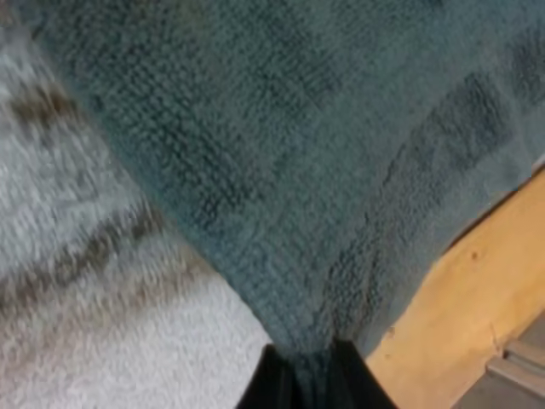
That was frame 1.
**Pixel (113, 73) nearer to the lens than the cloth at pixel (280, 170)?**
yes

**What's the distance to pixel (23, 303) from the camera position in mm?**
about 163 millimeters

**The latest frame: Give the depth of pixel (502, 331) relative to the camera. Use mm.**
about 310 millimeters

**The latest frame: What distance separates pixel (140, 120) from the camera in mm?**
about 111 millimeters

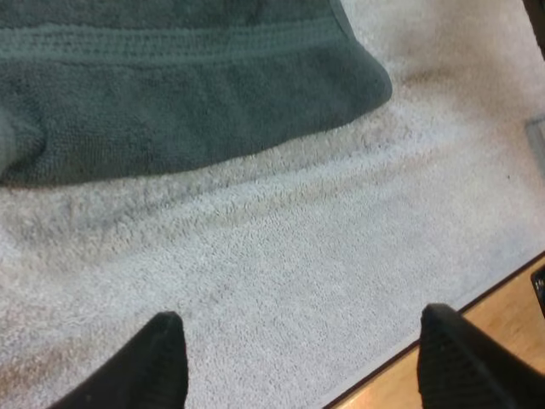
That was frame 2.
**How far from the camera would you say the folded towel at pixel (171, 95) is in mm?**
about 318 millimeters

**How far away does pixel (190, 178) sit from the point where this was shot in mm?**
about 314 millimeters

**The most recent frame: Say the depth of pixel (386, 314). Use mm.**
about 380 millimeters

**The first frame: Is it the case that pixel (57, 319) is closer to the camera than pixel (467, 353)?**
yes

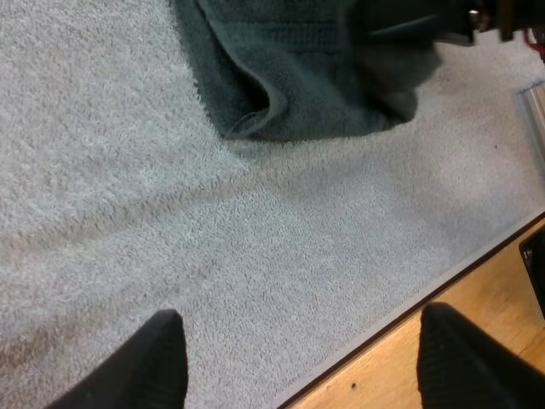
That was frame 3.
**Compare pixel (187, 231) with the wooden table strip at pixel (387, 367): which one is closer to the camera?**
pixel (187, 231)

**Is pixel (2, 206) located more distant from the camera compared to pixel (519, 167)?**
no

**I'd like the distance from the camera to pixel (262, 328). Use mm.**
about 320 millimeters

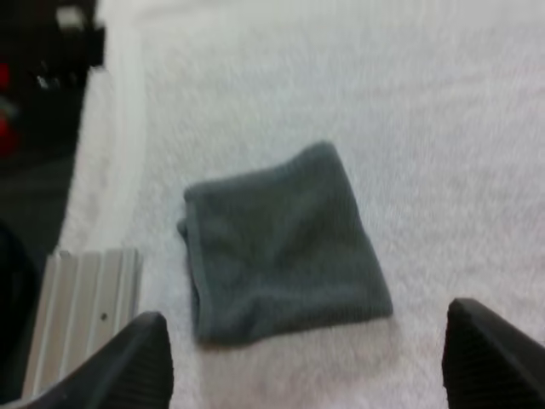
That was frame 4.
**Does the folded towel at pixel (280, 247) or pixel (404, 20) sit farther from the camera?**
pixel (404, 20)

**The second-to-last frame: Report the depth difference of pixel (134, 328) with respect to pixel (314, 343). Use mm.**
about -64 millimeters

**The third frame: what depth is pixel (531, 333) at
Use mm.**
about 474 millimeters

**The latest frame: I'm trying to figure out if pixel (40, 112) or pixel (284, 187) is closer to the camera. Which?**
pixel (284, 187)

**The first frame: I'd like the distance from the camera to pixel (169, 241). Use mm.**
about 184 millimeters

